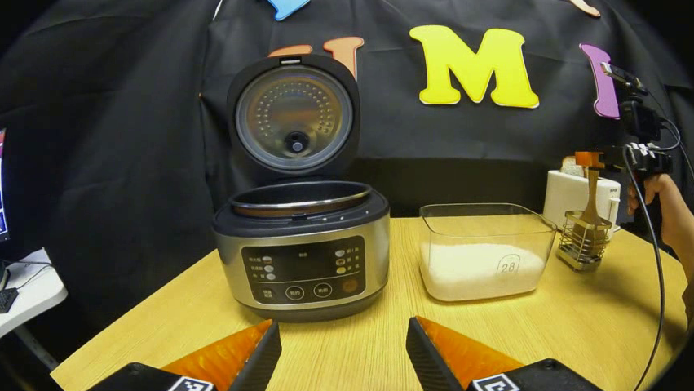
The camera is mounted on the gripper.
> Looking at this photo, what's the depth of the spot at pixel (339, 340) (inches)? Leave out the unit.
9.0
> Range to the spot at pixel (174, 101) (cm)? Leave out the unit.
64.0
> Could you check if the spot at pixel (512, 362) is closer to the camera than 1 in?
No.
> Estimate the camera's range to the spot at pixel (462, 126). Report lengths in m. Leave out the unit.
0.556
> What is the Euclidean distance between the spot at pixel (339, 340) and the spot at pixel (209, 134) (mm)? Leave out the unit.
780
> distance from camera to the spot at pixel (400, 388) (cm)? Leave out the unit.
15.3
